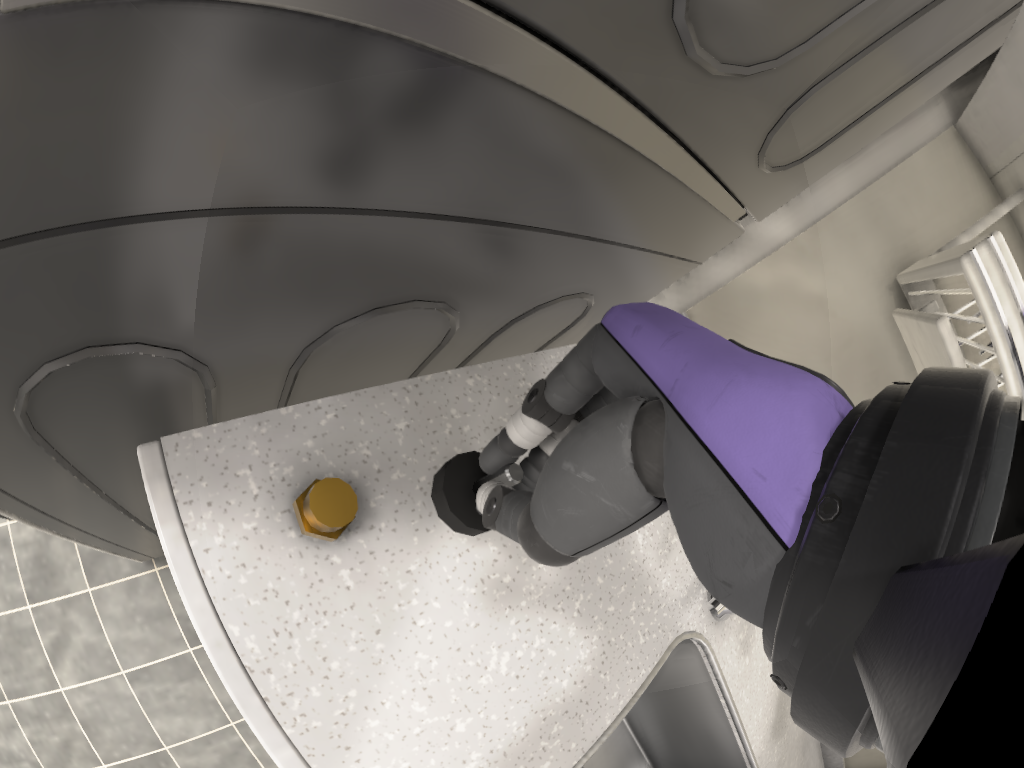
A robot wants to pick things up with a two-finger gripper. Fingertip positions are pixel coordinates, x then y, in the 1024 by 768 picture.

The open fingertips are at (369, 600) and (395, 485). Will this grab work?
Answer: No

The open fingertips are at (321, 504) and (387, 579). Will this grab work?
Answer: No

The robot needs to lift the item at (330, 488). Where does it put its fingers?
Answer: [[288, 473], [354, 550]]

